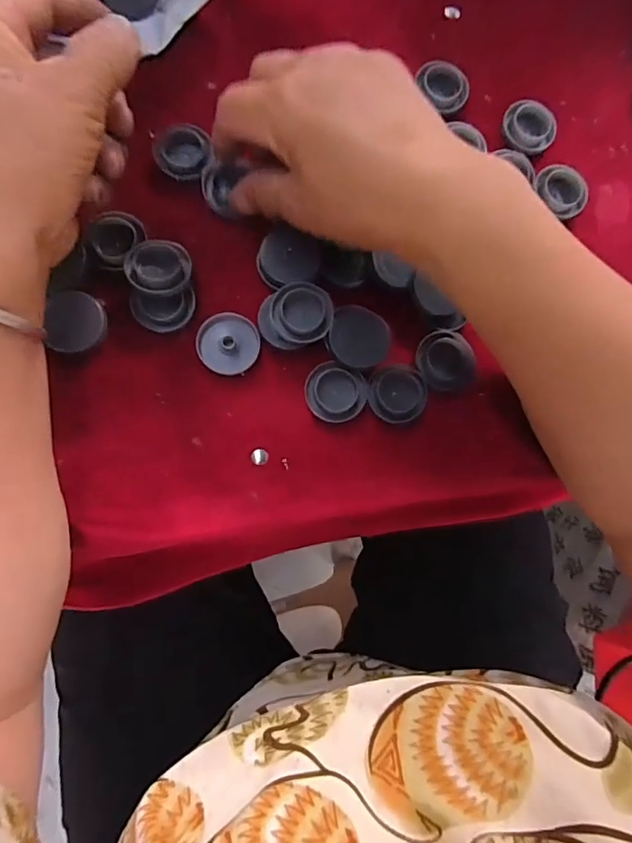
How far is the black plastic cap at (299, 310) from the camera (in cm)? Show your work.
Edges: (271, 314), (333, 314)
True span ~ 3.4 cm
Span in the image = 333 - 271 = 62 px
Focal length ~ 480 px
Depth = focal length * true span / span in the image = 480 * 3.4 / 62 = 26.3 cm
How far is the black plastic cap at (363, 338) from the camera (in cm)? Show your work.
Edges: (359, 306), (359, 372)
True span ~ 3.7 cm
Span in the image = 372 - 306 = 66 px
Depth = focal length * true span / span in the image = 480 * 3.7 / 66 = 26.9 cm
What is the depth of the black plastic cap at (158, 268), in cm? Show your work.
Edges: (123, 267), (192, 267)
True span ~ 3.7 cm
Span in the image = 192 - 123 = 69 px
Depth = focal length * true span / span in the image = 480 * 3.7 / 69 = 25.7 cm
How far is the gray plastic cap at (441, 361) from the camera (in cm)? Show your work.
Edges: (445, 330), (445, 393)
True span ~ 3.6 cm
Span in the image = 393 - 330 = 63 px
Depth = focal length * true span / span in the image = 480 * 3.6 / 63 = 27.4 cm
